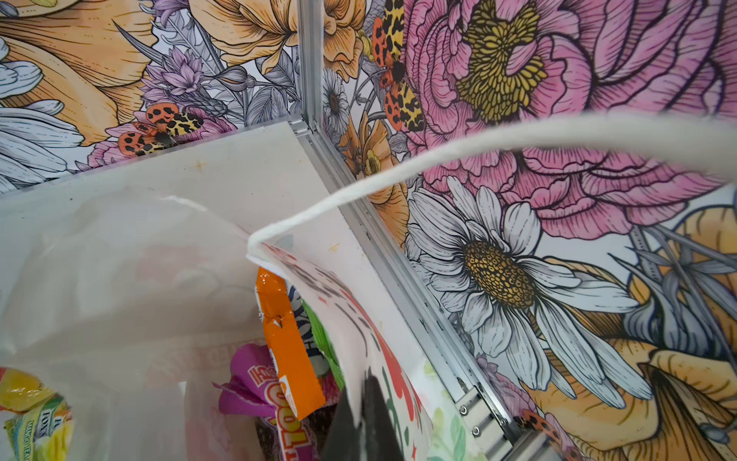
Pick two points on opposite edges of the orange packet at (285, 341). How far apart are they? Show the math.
Actual size ~ 2.6 cm
Edge pixels: (268, 348), (301, 336)
Apparent size = sqrt((301 - 268)**2 + (348 - 336)**2) = 35 px
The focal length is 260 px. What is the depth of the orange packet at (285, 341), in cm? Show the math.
Depth = focal length * actual size / apparent size = 260 * 2.6 / 35 = 19.3 cm
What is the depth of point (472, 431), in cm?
37.9
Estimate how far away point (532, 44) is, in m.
0.214
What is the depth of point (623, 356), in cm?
24.6
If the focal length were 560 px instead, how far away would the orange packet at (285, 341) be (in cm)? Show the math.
Depth = focal length * actual size / apparent size = 560 * 2.6 / 35 = 41.6 cm
